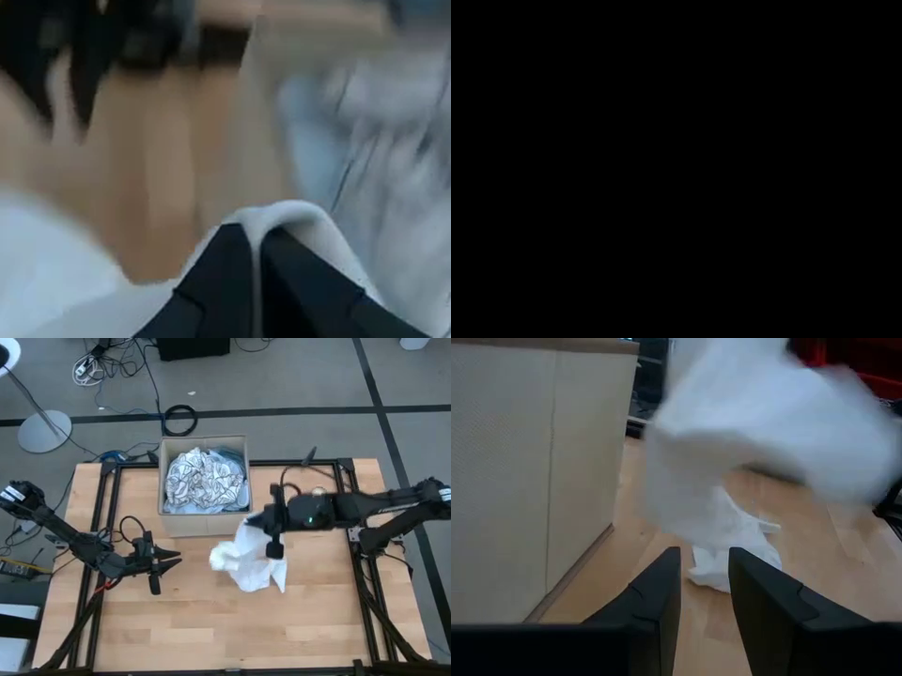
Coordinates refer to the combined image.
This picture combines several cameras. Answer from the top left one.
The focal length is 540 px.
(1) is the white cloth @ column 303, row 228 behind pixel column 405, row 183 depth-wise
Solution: No.
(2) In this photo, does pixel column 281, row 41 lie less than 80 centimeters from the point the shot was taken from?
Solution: Yes.
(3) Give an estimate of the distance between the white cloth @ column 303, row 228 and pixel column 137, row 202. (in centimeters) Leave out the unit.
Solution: 40.0
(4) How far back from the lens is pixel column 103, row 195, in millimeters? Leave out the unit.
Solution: 487
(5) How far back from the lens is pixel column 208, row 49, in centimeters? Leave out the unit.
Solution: 66.0
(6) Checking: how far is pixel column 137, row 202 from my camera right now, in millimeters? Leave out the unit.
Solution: 492
